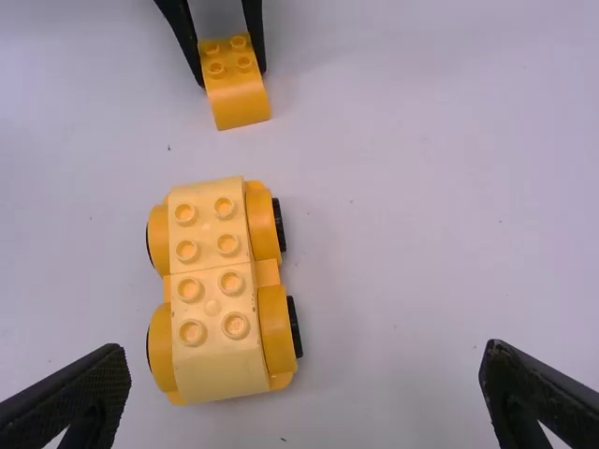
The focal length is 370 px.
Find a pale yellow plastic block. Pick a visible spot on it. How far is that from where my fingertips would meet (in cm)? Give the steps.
Where the fingertips would meet: pixel (303, 363), depth ≈ 9.5 cm
Pale yellow plastic block: pixel (209, 238), depth ≈ 14.7 cm
Forward = object depth - fingertip depth = 14.7 - 9.5 = 5.2 cm
Right of the fingertips ≈ -3.7 cm
Down from the fingertips ≈ -3.1 cm
Distance = sqrt(forward^2 + right^2 + down^2) = sqrt(5.2^2 + (-3.7)^2 + (-3.1)^2) = 7.1 cm
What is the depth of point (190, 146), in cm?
21.0
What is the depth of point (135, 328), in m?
0.17
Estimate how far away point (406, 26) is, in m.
0.24
